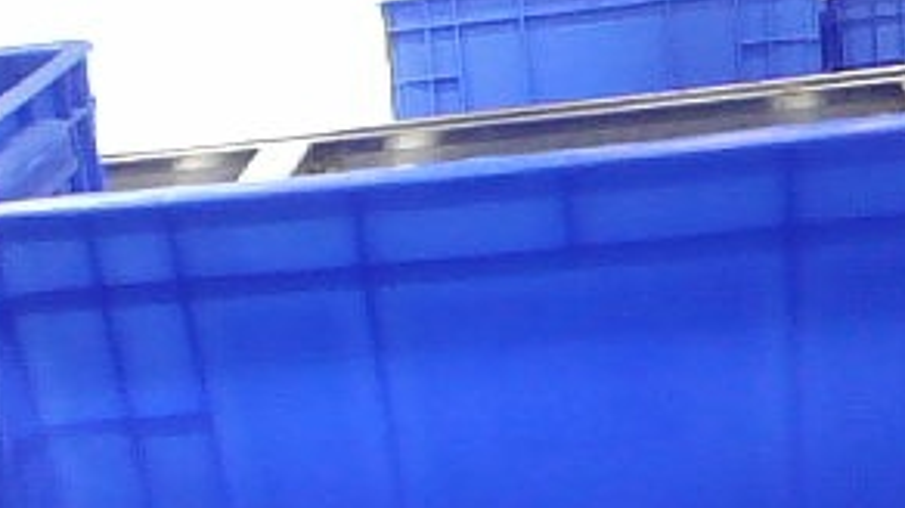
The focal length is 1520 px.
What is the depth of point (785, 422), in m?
0.515
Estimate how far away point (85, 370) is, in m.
0.538
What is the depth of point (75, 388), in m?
0.541
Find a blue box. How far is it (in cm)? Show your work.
Position in the image: (732, 20)
Edges: (391, 61), (819, 11)
Apparent size = sqrt((819 - 391)**2 + (61 - 11)**2) = 431 px
Actual size ~ 41.6 cm
Distance from the camera = focal length * actual size / apparent size = 1520 * 41.6 / 431 = 146.7 cm
